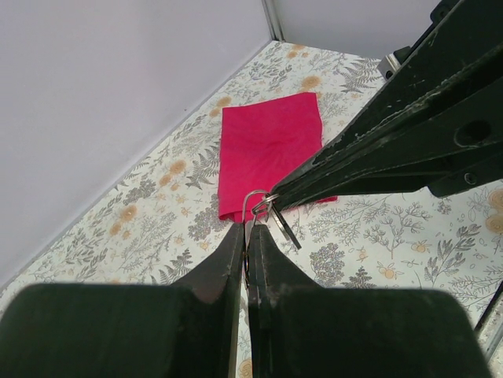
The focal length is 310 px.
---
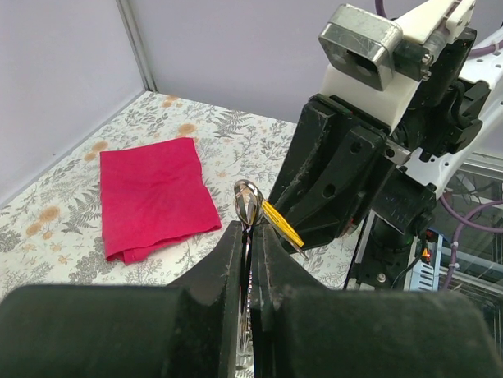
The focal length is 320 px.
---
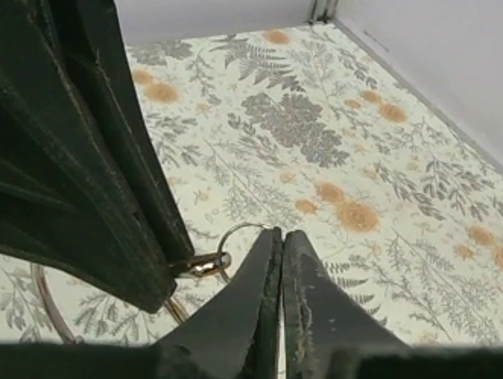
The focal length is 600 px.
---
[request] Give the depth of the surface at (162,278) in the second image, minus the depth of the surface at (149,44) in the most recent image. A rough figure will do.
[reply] -25 centimeters.
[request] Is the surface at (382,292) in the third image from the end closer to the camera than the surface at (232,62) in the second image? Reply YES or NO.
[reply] YES.
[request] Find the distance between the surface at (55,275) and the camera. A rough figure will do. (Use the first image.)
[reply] 62 centimeters.
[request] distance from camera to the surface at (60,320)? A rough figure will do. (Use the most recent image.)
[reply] 48 centimeters.
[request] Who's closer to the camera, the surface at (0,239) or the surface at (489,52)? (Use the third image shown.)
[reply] The surface at (0,239).
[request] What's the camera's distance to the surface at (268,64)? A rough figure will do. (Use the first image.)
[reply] 81 centimeters.
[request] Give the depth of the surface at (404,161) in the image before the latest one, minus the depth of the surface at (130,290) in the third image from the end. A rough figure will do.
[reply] 17 centimeters.
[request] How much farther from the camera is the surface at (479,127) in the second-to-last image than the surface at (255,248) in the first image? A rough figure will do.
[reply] 19 centimeters.
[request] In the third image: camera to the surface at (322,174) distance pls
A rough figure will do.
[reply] 66 centimeters.
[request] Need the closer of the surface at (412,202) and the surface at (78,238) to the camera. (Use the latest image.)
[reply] The surface at (78,238).
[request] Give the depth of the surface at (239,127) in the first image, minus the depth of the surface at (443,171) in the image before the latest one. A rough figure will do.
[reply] 23 centimeters.
